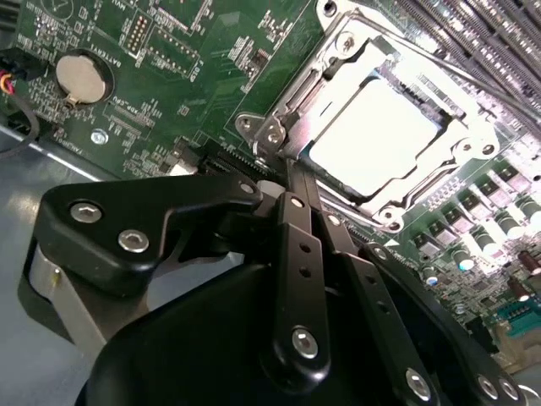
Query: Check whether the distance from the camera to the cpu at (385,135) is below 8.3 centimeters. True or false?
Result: False.
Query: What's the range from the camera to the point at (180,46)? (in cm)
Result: Roughly 13.3 centimeters.
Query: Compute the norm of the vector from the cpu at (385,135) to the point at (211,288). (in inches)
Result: Roughly 4.0 inches.
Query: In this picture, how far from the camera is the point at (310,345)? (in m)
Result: Roughly 0.063 meters.
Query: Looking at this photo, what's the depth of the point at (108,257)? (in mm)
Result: Roughly 66 millimeters.
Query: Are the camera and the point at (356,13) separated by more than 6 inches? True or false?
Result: False.
